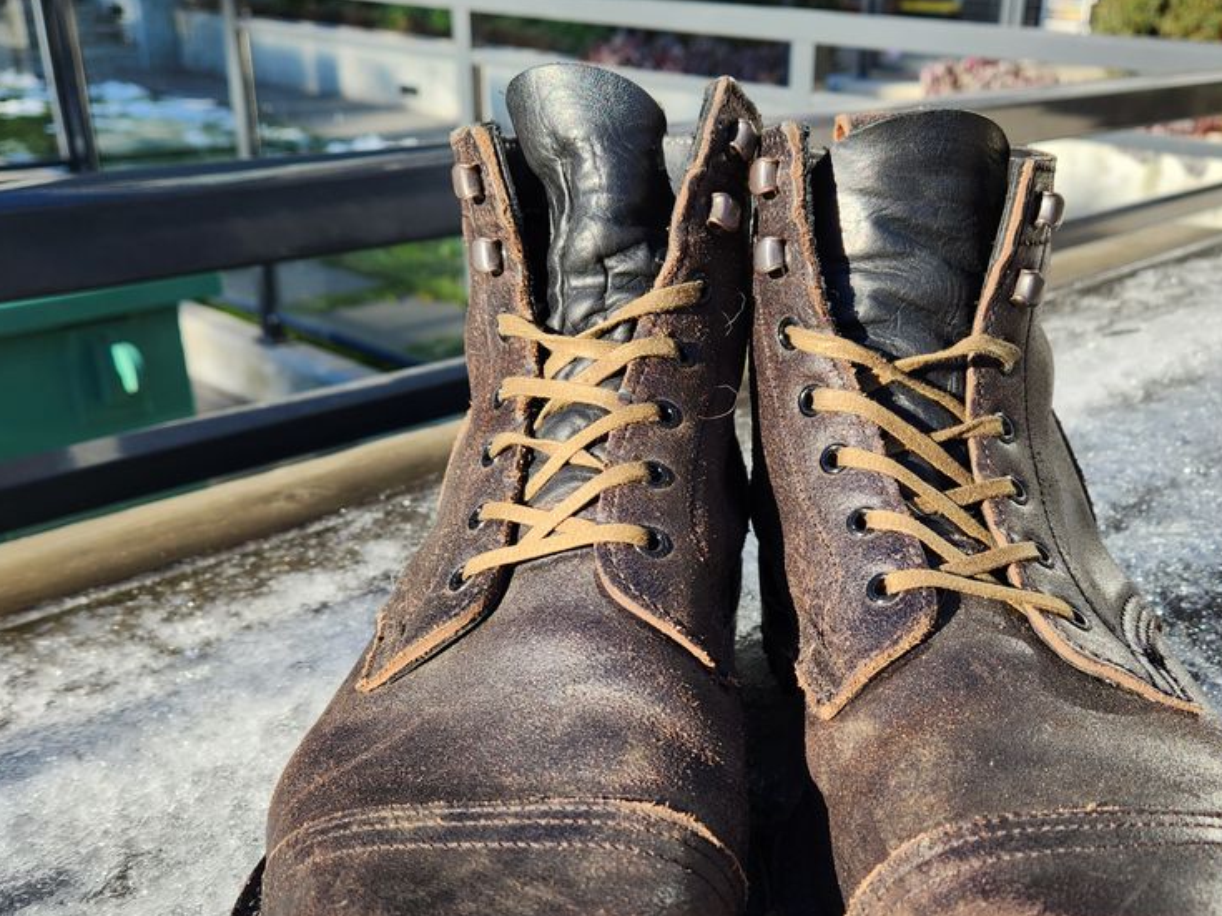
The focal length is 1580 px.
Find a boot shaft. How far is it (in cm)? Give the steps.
Pixel: (576, 281)
Endpoints: (569, 586), (629, 83)
Size in pixels = √((629 − 569)² + (586 − 83)²) = 507 px
Real size ≈ 14.7 cm
Distance from the camera = focal length × real size / size in pixels = 1580 × 14.7 / 507 = 45.8 cm
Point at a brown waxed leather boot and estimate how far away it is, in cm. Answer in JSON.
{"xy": [532, 735], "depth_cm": 37.6}
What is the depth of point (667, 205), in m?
0.472
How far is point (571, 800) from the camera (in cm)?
35.8
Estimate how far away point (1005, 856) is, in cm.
34.8
